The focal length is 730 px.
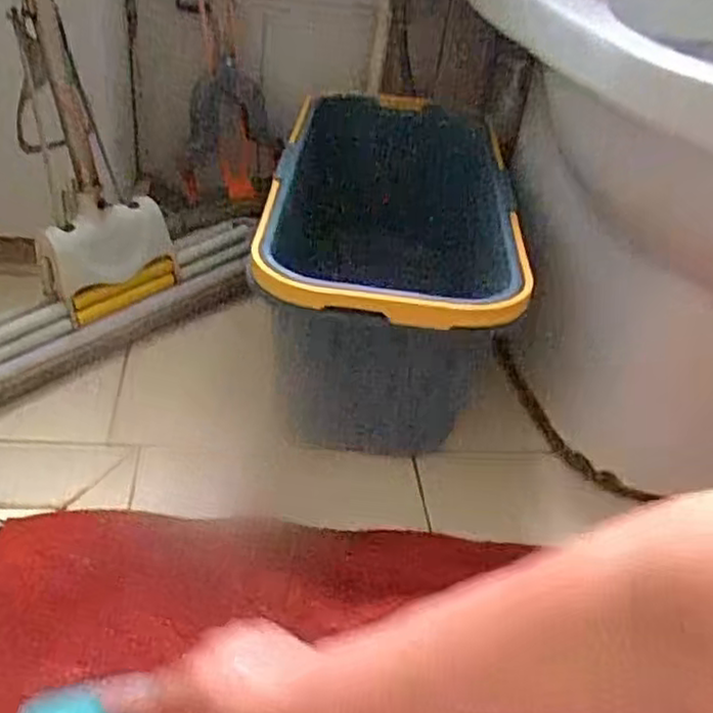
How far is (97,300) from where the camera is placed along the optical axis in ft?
2.44

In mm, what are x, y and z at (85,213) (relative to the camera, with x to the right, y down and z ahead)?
(-279, -144, 729)

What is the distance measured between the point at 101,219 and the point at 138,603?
1.303ft

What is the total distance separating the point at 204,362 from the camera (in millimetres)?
885

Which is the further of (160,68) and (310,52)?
(310,52)

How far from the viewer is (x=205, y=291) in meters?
0.85

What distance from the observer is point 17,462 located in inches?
26.81

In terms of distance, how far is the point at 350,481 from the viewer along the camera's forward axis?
0.99 metres

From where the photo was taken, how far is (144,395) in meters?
0.82

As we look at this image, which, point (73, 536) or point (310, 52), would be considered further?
point (310, 52)

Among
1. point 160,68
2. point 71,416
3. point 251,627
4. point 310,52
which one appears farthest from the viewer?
point 310,52

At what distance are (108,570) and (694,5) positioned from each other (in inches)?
28.75

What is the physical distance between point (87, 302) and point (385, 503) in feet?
1.59

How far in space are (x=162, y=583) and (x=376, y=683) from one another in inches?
9.87

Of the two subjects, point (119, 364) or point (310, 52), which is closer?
point (119, 364)

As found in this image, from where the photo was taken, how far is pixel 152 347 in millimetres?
820

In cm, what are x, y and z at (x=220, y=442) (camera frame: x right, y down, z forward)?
(-17.6, 11.1, 90.6)

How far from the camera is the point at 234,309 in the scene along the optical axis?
884 millimetres

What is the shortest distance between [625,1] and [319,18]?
0.50 metres

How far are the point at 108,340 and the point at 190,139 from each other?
397mm

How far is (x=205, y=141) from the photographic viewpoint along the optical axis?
3.379ft

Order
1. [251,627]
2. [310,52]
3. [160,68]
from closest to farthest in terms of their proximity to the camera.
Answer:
1. [251,627]
2. [160,68]
3. [310,52]

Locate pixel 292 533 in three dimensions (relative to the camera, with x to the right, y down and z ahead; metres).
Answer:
(-0.057, 0.149, 0.603)
